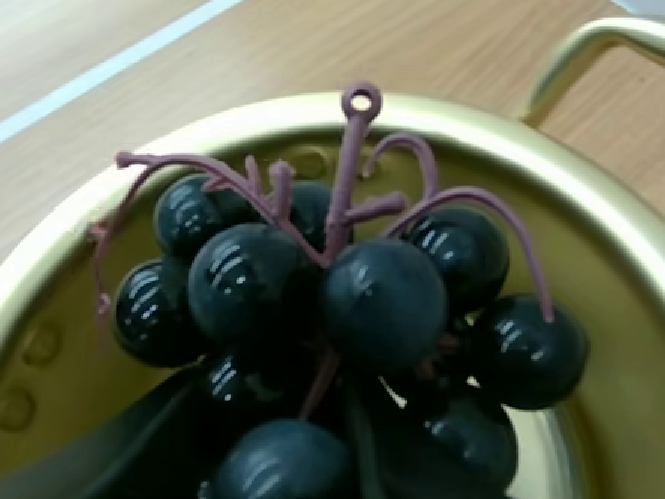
Q: Can you estimate how far the point at (320, 69) is from the point at (616, 77)? Answer in inches. Return JSON.
A: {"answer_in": 4.4}
Q: What's the camera's distance to the point at (275, 56)? Answer in inches. Return JSON.
A: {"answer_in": 9.6}
Q: How far back from the lens is the point at (170, 38)? Answer in inches. Return JSON.
A: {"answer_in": 10.2}
Q: For the point at (89, 14) and the point at (320, 69), how much farther from the camera is the first? Answer in inches. Return JSON.
A: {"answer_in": 1.6}
Q: Determine whether the point at (616, 77) or the point at (75, 83) is closer to the camera. Return JSON.
A: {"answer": "point at (616, 77)"}
Q: Could you work out the distance between the point at (89, 14) and the point at (137, 146)? Answer in inches. Return JSON.
A: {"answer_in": 3.6}
